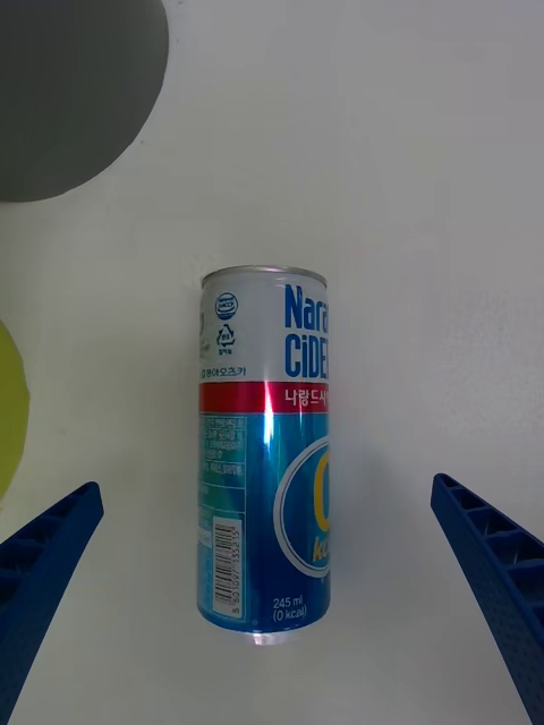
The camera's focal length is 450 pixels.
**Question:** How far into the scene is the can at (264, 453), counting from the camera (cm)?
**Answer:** Depth: 15.5 cm.

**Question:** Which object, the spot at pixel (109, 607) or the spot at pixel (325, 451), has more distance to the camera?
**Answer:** Probably the spot at pixel (109, 607).

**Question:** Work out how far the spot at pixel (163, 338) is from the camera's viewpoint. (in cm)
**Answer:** Approximately 22.1 cm.

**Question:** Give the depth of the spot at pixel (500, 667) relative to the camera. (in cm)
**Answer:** Approximately 17.6 cm.

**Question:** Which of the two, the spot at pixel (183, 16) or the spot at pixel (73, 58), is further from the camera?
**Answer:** The more distant is the spot at pixel (183, 16).

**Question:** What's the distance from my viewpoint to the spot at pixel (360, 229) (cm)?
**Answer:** I'd say 20.3 cm.

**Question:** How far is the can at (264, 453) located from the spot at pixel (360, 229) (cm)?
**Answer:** Around 11.4 cm, point to point.

